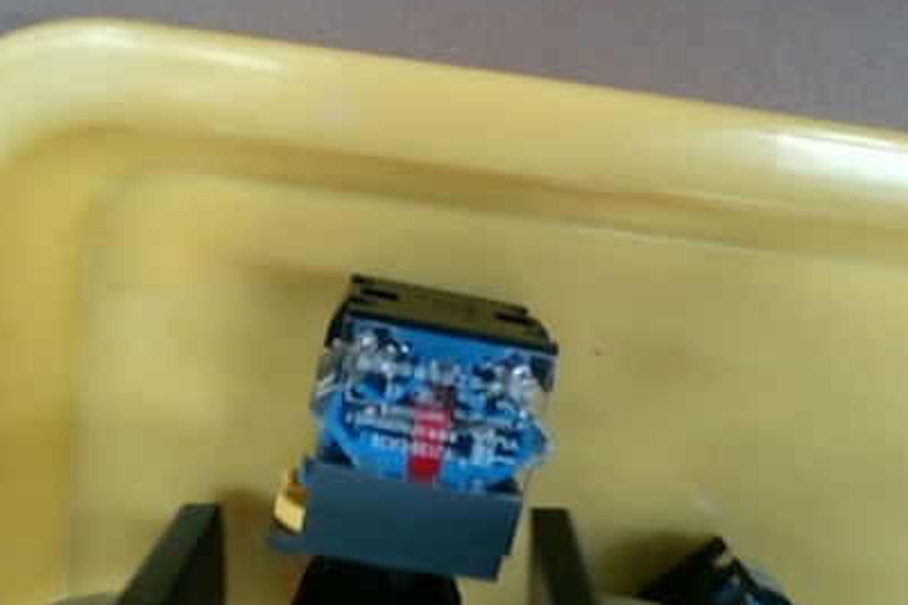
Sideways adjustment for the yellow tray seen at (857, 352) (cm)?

Estimate: 9.2 cm to the right.

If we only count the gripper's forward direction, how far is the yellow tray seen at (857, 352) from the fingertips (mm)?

Close to 8 mm.

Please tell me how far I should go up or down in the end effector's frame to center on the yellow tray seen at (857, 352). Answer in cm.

Shift 3.6 cm up.

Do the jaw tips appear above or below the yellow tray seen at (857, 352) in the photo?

In the photo, the jaw tips are below the yellow tray seen at (857, 352).

